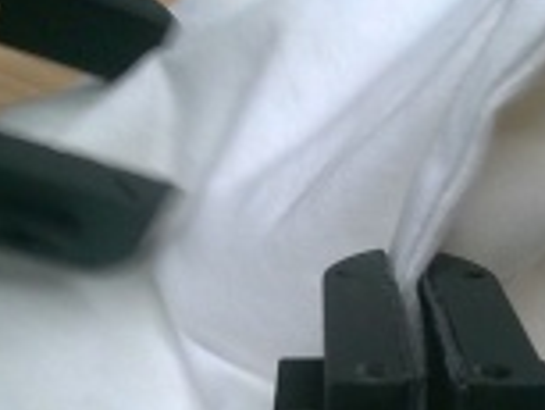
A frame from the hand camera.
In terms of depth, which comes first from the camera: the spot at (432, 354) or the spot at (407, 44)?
The spot at (432, 354)
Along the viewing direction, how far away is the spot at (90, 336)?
Around 0.167 m
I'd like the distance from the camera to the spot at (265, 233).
Around 0.145 m
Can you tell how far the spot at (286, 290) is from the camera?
Around 0.143 m
